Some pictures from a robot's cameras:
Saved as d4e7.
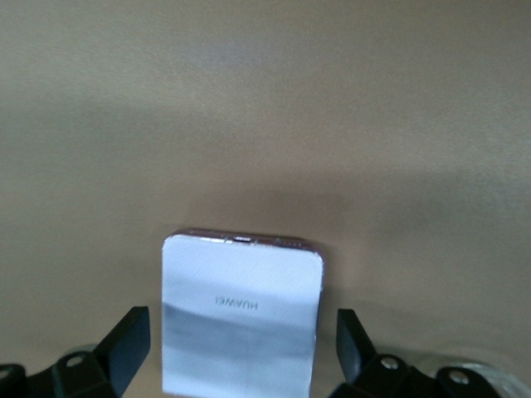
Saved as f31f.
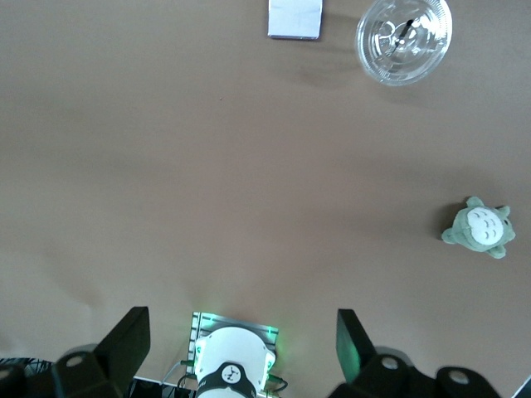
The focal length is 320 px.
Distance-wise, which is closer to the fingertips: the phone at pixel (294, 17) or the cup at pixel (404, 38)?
the cup

